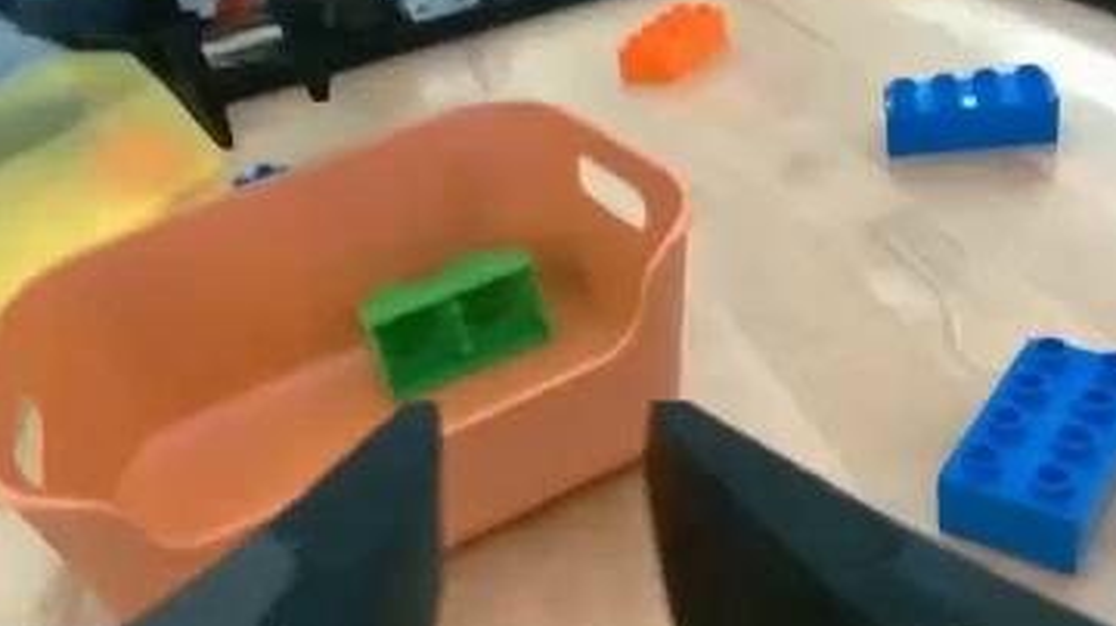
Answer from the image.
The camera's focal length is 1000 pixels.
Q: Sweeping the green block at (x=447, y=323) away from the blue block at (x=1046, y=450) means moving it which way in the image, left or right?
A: left
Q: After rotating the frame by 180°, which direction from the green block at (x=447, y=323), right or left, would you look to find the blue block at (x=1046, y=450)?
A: left
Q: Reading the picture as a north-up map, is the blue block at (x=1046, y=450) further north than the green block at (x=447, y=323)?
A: no
